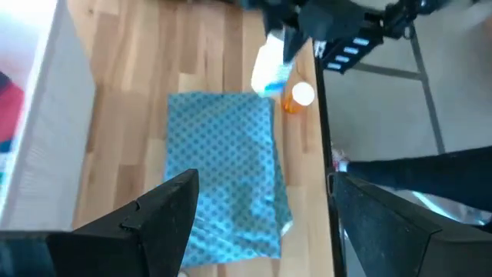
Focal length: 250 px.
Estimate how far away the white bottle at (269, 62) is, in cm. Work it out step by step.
True span ≈ 5.3 cm
Edge pixels: (257, 59), (290, 69)
Span in the image = √((290 - 257)² + (69 - 59)²) = 34 px
Distance from the camera = focal length · true span / span in the image = 250 · 5.3 / 34 = 39.0 cm
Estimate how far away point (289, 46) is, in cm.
32.2
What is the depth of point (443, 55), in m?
2.277
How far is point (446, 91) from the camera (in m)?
2.137
